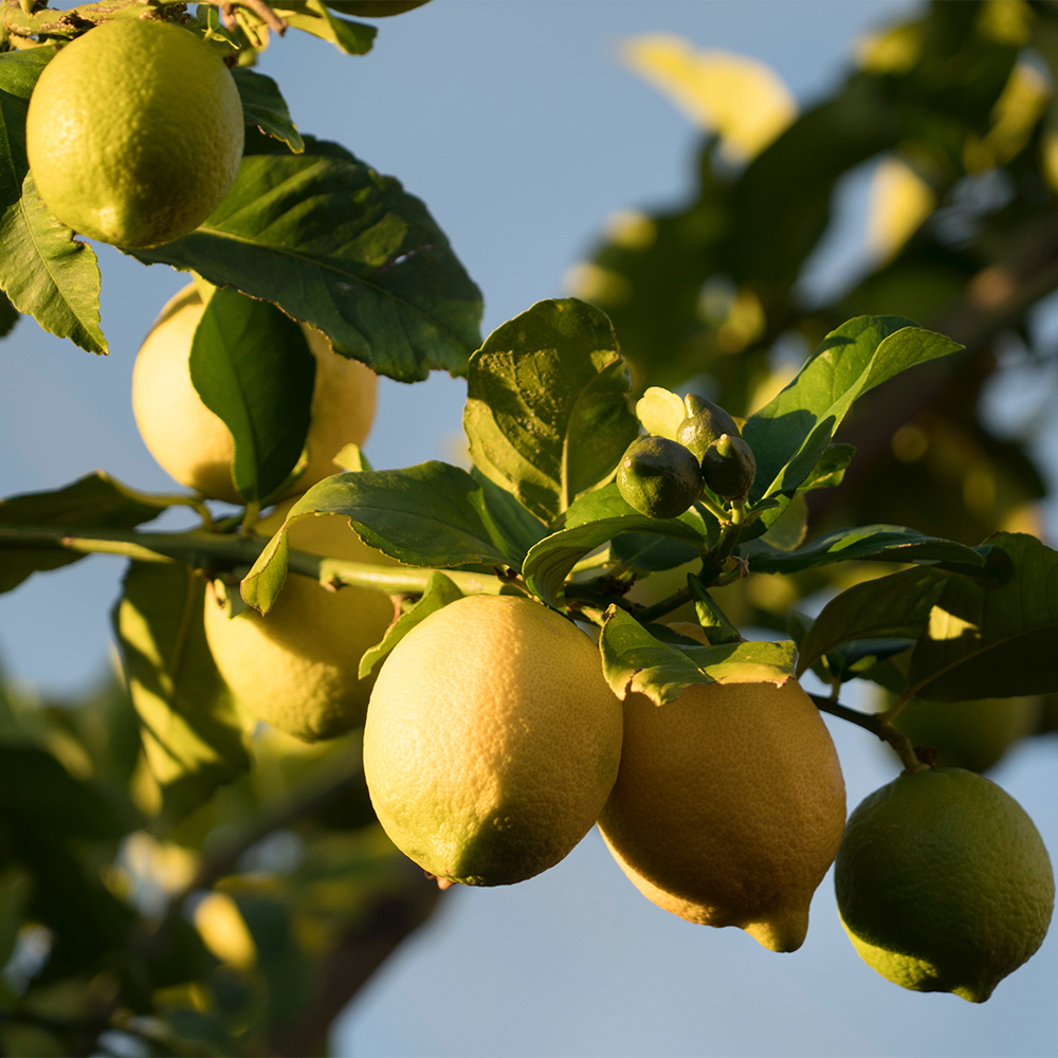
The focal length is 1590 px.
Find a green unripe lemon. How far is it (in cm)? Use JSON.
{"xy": [944, 882], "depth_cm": 42.4}
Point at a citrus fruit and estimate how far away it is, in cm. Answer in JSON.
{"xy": [491, 740], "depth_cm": 38.6}
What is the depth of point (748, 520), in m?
0.426
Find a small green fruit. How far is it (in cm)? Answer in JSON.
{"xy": [658, 477], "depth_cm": 38.7}
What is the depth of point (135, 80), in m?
0.397
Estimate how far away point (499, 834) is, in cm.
38.6
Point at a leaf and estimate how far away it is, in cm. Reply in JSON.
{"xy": [339, 258], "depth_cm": 49.3}
